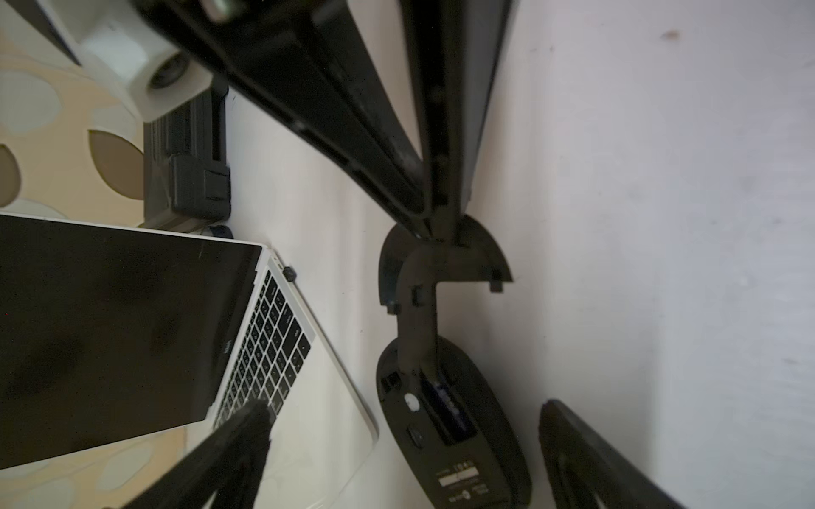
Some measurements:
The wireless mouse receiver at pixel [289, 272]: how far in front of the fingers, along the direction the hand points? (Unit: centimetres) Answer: Roughly 16.9 centimetres.
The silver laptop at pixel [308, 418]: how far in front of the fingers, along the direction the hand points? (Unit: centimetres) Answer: Roughly 10.1 centimetres.
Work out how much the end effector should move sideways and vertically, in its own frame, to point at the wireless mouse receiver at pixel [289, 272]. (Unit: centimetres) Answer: The gripper should go 11.0 centimetres left and 4.8 centimetres down.
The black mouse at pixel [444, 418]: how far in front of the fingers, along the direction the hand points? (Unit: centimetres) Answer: Roughly 2.6 centimetres.
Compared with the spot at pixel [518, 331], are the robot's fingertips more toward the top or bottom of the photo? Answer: The robot's fingertips are closer to the bottom edge than the spot at pixel [518, 331].
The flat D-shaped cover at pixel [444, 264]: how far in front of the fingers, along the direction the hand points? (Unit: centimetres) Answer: Roughly 3.0 centimetres.
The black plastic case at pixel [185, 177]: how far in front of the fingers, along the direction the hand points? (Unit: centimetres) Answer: Roughly 28.0 centimetres.
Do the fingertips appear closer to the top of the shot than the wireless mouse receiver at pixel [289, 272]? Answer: No.
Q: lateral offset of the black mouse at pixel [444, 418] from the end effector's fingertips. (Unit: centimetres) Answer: Should be 1.8 centimetres right.
